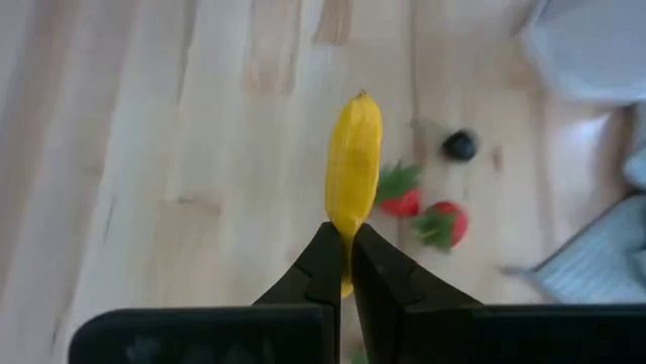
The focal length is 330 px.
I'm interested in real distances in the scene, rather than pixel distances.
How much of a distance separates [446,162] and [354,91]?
0.095 meters

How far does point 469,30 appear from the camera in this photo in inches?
11.63

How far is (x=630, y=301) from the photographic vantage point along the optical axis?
0.262 meters

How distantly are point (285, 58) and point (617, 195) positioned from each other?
304 millimetres

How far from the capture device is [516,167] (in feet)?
0.892

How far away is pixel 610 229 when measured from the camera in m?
0.271

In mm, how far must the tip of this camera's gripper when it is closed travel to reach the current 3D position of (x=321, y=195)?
142

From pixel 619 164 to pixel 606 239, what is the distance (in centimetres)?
6.7

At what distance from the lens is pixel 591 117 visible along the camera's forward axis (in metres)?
0.289

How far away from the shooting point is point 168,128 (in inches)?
9.77

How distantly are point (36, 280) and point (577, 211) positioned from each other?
1.346 feet

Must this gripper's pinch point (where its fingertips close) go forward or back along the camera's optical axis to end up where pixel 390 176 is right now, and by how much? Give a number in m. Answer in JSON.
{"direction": "forward", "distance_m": 0.129}

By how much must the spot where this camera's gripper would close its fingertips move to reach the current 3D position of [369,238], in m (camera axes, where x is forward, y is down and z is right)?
(-0.018, -0.003, 0.003)

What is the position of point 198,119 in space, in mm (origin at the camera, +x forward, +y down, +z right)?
(252, -48, -95)

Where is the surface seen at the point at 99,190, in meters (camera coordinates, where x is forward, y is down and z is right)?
(0.234, 0.006, -0.159)

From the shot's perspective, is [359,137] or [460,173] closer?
[359,137]

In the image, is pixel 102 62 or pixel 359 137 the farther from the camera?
pixel 102 62

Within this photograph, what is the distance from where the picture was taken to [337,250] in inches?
3.24

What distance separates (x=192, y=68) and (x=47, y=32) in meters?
0.114

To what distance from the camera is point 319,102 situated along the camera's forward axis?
0.266 m

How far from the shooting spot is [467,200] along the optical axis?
0.261 metres

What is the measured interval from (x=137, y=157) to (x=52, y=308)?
11.4 centimetres

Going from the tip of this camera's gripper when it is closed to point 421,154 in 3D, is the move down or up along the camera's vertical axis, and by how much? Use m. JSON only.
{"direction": "up", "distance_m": 0.041}

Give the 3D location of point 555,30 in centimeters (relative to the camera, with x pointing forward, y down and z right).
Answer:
(26.1, -12.1, 18.9)

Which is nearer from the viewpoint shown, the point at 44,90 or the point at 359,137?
the point at 359,137
